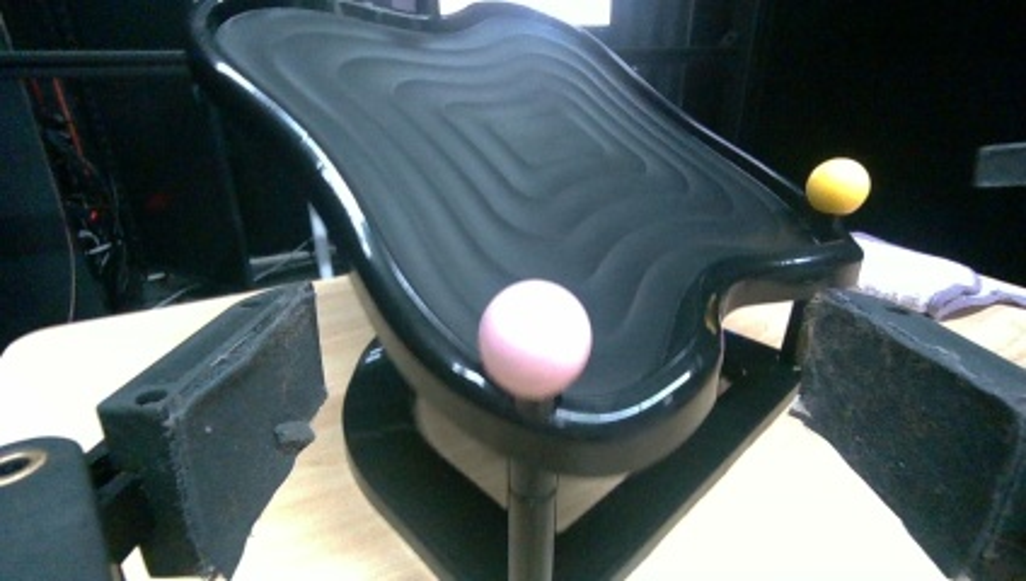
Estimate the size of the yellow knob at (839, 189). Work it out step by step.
Physical size ~ 3.2 cm
Endpoints: (817, 167), (858, 208)
Size in pixels = sqrt((858 - 817)**2 + (208 - 167)**2) = 58 px
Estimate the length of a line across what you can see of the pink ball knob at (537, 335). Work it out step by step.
Physical size ~ 3.0 cm
Endpoints: (493, 380), (575, 297)
Size in pixels = sqrt((575 - 493)**2 + (380 - 297)**2) = 117 px
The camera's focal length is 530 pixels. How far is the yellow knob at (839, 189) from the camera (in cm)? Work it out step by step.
Depth = focal length * physical size / size in pixels = 530 * 3.2 / 58 = 29.2 cm
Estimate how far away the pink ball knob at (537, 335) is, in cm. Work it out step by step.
Depth = focal length * physical size / size in pixels = 530 * 3.0 / 117 = 13.6 cm
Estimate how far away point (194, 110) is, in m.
1.416
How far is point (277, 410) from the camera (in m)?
0.085
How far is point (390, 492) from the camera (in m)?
0.242
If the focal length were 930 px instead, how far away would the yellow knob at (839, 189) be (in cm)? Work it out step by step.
Depth = focal length * physical size / size in pixels = 930 * 3.2 / 58 = 51.3 cm
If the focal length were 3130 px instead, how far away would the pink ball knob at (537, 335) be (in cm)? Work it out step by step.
Depth = focal length * physical size / size in pixels = 3130 * 3.0 / 117 = 80.3 cm
